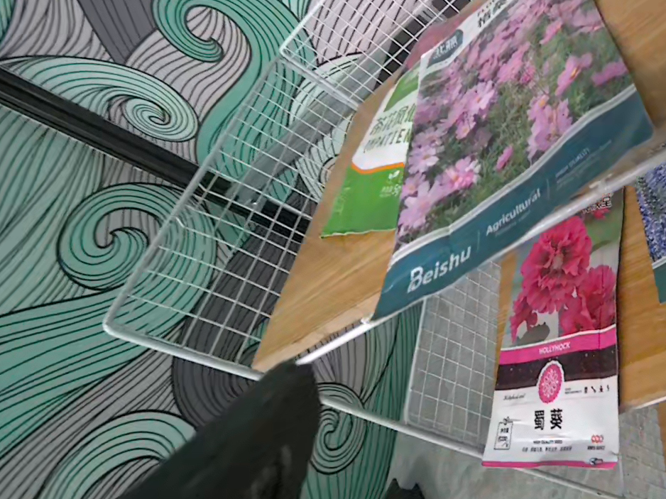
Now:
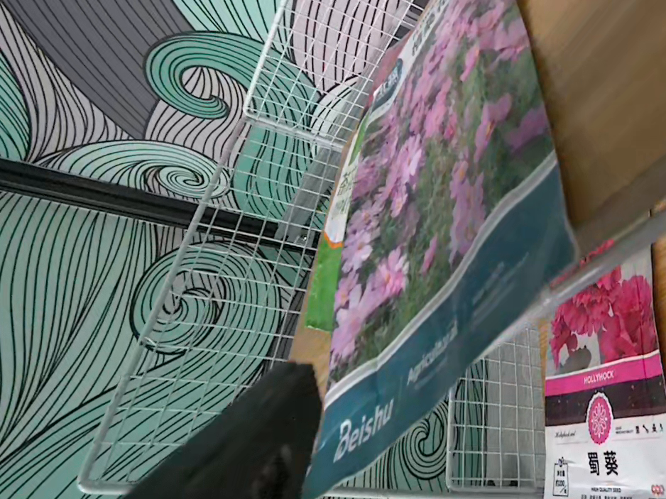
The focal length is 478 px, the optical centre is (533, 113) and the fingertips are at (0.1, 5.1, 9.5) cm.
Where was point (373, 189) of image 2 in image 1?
[435, 120]
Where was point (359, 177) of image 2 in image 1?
[419, 111]
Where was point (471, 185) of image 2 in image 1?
[552, 109]
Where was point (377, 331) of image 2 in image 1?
[447, 211]
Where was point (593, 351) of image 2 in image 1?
[552, 326]
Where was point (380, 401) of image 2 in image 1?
[455, 251]
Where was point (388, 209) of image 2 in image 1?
[452, 133]
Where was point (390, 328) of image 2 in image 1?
[460, 207]
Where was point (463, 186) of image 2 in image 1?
[544, 110]
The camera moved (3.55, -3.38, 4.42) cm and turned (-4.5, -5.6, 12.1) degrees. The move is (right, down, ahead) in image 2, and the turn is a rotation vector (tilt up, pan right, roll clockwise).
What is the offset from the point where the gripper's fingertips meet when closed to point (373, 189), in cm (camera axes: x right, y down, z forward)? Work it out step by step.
Same point in image 1: (435, 120)
Lens distortion: small
Corrected for the turn = (435, 120) rotated by (4.5, 5.6, -12.1) degrees = (482, 98)
Disparity in x = 482 − 373 = 109 px
Pixels from centre = 482 − 533 = -51 px
Depth = (focal length × move right − pixels from centre × move ahead) ÷ disparity = (478 × 3.55 − (-51) × 4.42) ÷ 109 = (1696.9 − (-225.42)) ÷ 109 = 1922.32 ÷ 109 = 17.6 cm
Right of the camera ≈ -5.9 cm
Down from the camera ≈ 2.6 cm
From the fingertips = (right, down, depth) − fingertips = (-5.9, 2.6, 17.6) − (0.1, 5.1, 9.5) = (-6.0, -2.5, 8.1) cm
If I closed now, would that point be between the fingertips? no
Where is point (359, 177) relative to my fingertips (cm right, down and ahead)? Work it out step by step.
Same point in image 1: (419, 111)
Lens distortion: small
Corrected for the turn = (419, 111) rotated by (4.5, 5.6, -12.1) degrees = (465, 93)
Disparity in x = 465 − 359 = 106 px
Pixels from centre = 465 − 533 = -68 px
Depth = (focal length × move right − pixels from centre × move ahead) ÷ disparity = (478 × 3.55 − (-68) × 4.42) ÷ 106 = (1696.9 − (-300.56)) ÷ 106 = 1997.46 ÷ 106 = 18.8 cm
Right of the camera = (x − centre x) × depth ÷ focal length = (359 − 533) × 18.8 ÷ 478 = -6.8 cm
Down from the camera = (y − centre y) × depth ÷ focal length = (177 − 113) × 18.8 ÷ 478 = 2.5 cm
From the fingertips = (right, down, depth) − fingertips = (-6.8, 2.5, 18.8) − (0.1, 5.1, 9.5) = (-6.9, -2.6, 9.3) cm
If I closed now, would that point be between the fingertips? no
